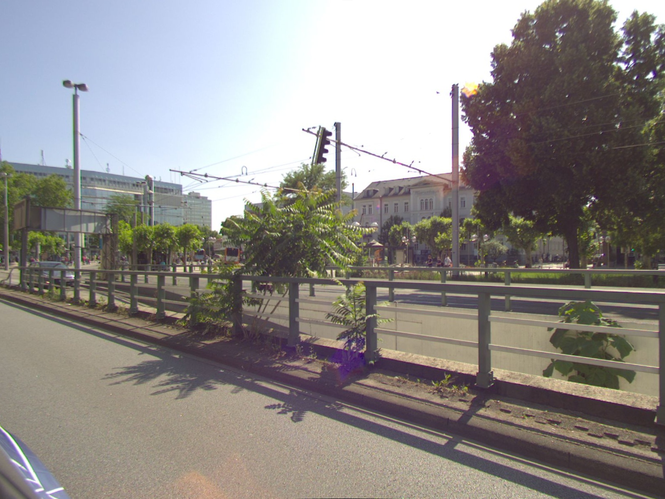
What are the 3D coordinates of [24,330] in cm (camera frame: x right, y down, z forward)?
(-619, 158, 863)

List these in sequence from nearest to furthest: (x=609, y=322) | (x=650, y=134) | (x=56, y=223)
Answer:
(x=609, y=322)
(x=650, y=134)
(x=56, y=223)

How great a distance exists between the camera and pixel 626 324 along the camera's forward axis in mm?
6803

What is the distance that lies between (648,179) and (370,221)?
688 inches

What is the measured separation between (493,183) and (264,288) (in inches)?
732

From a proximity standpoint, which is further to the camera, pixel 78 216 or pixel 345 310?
pixel 78 216

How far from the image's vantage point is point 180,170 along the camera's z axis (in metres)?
19.9

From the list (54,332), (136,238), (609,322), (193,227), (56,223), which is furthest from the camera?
(193,227)

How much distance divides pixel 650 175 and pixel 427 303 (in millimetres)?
15992

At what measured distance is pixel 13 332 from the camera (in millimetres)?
8299

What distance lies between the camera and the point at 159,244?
1881 inches

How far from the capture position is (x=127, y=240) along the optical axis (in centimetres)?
4527

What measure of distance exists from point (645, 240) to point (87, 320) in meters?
45.1

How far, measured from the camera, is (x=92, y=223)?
2354cm

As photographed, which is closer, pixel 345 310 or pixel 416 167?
pixel 345 310

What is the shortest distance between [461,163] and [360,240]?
61.6ft

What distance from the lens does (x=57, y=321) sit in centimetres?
988

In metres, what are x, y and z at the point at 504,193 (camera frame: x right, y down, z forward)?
(9.20, -2.93, 21.78)

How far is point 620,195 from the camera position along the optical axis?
17514 mm

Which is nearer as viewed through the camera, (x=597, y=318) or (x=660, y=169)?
(x=597, y=318)

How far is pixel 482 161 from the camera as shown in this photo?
2304 cm

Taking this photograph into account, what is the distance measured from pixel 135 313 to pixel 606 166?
19.1 m

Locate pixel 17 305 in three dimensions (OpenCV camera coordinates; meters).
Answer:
(-9.97, 1.74, 13.61)
